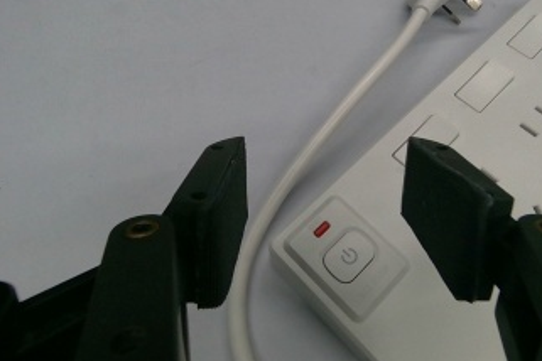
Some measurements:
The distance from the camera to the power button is 0.129 meters.
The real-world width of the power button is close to 0.013 meters.
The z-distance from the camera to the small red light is 0.134 meters.
